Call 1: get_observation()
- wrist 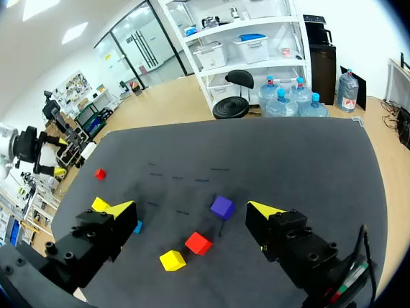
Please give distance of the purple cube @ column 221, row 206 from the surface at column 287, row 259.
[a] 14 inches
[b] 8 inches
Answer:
[b]
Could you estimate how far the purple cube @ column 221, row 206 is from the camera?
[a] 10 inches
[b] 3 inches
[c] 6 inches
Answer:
[a]
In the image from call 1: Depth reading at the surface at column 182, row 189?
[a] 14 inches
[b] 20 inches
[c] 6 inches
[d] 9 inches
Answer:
[a]
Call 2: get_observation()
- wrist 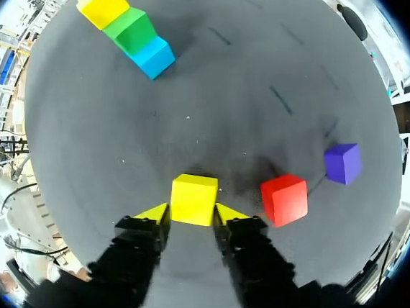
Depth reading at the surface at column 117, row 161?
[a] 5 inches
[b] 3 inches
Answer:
[a]
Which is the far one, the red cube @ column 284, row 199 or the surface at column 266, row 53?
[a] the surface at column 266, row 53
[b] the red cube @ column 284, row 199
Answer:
[a]
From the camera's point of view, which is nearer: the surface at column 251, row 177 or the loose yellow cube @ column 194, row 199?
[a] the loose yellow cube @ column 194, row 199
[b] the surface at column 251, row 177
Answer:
[a]
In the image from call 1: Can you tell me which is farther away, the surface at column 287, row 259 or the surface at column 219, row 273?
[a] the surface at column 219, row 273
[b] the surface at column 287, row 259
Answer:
[a]
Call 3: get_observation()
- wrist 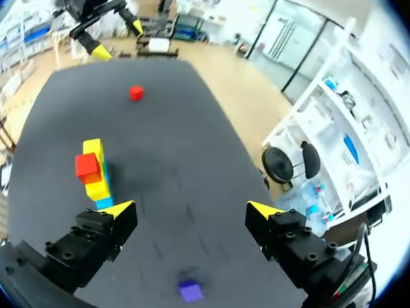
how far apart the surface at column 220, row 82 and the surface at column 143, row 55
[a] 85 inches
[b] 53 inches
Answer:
[b]
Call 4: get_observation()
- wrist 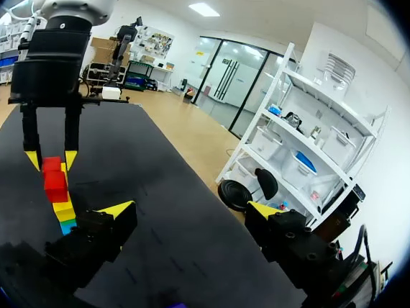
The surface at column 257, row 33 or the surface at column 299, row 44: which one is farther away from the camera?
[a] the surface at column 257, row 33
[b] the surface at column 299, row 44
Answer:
[a]
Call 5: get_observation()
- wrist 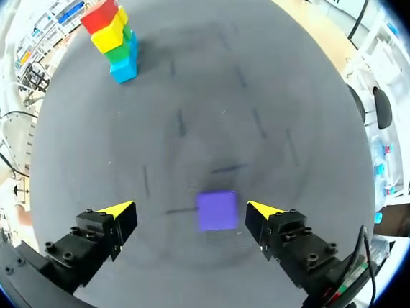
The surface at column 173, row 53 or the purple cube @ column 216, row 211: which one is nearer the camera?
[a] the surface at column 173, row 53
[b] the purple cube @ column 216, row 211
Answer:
[b]
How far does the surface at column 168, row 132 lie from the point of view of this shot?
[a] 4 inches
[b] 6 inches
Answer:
[b]
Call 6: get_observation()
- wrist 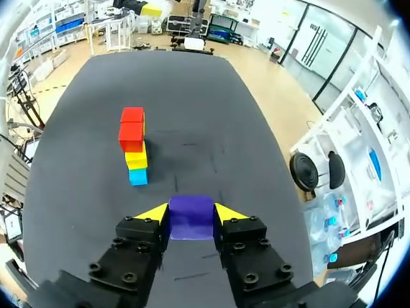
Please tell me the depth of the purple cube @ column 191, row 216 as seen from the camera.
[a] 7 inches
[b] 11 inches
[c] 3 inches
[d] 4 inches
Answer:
[d]
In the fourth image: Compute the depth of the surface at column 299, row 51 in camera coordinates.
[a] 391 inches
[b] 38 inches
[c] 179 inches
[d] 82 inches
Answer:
[d]
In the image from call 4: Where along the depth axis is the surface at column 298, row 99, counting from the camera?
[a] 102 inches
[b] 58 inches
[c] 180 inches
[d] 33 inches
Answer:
[b]
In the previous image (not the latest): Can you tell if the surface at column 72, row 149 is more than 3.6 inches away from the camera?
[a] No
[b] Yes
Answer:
[b]
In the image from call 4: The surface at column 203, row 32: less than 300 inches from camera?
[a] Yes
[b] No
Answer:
[a]
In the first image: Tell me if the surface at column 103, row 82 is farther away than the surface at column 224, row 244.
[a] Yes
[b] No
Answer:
[a]
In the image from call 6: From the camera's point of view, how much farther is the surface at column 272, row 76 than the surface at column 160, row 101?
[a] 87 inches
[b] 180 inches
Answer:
[a]
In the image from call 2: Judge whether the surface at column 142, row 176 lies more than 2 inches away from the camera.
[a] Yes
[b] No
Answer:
[a]
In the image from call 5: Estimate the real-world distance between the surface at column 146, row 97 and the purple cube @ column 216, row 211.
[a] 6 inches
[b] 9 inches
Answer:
[a]
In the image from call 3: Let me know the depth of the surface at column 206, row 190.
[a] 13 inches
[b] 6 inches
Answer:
[a]
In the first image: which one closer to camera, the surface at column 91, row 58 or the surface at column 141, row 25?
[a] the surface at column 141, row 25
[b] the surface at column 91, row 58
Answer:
[a]
